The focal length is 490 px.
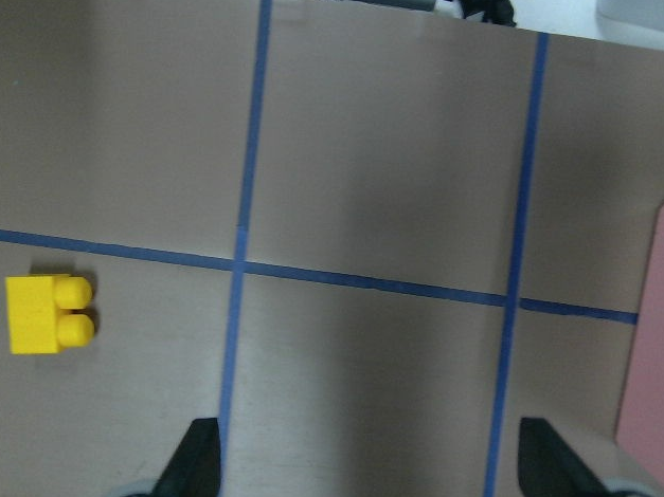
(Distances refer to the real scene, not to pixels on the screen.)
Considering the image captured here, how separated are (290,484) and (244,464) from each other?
0.147 feet

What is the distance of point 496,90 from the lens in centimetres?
42.5

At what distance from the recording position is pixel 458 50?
0.42 meters

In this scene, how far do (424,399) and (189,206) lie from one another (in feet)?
0.87

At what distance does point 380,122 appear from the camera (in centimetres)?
42.4

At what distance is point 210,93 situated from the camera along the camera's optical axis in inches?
16.59

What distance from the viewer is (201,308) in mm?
428

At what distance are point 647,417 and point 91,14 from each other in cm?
56.9

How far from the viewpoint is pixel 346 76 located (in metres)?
0.42

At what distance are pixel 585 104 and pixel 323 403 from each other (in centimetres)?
34.7

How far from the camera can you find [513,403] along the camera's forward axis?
43.3 centimetres

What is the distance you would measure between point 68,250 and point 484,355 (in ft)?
1.23

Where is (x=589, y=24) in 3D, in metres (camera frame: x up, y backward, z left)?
(0.228, -0.496, -0.261)

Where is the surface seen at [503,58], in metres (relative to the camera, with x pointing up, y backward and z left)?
(0.164, -0.424, -0.148)

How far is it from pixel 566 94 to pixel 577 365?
238 mm

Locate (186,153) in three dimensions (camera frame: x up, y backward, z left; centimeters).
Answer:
(8.1, -42.2, 12.4)

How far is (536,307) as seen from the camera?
0.43m

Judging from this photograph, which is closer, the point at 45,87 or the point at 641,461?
the point at 641,461

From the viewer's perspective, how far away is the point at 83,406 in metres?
0.43
